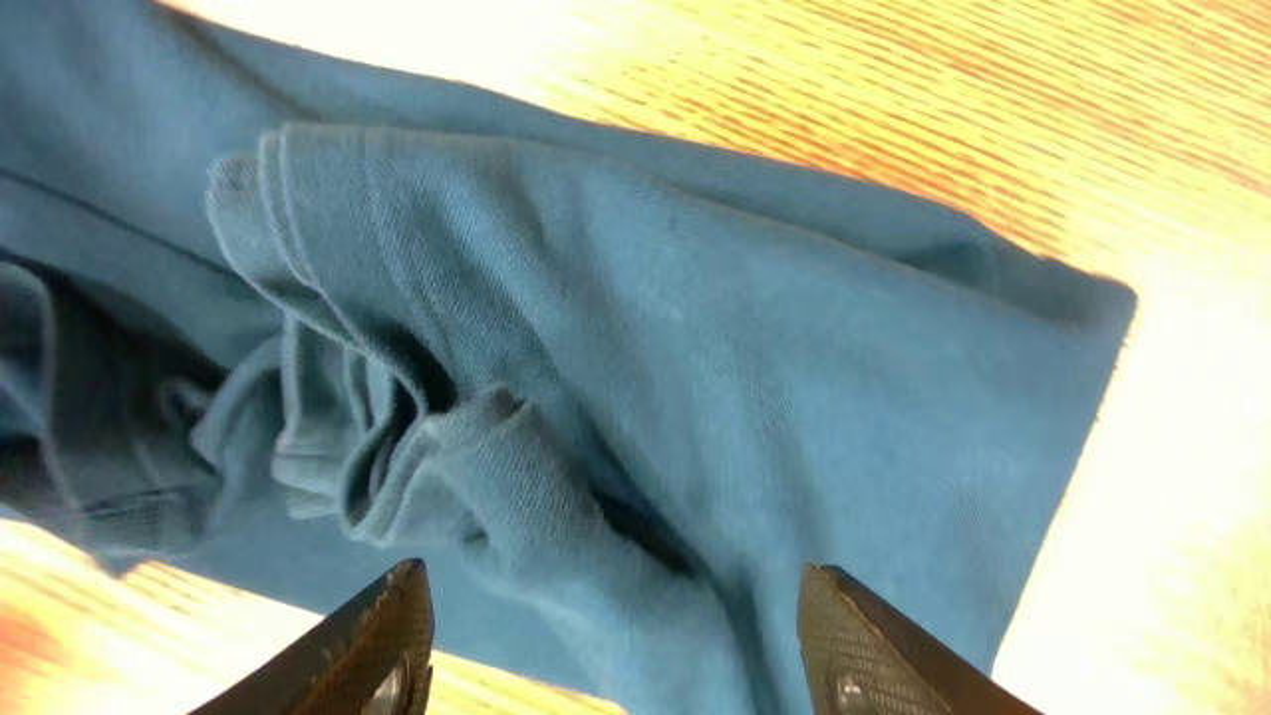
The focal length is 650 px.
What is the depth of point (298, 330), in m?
0.17
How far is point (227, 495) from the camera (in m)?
0.19
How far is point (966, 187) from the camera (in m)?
0.18
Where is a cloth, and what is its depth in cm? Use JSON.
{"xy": [624, 368], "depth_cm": 16.5}
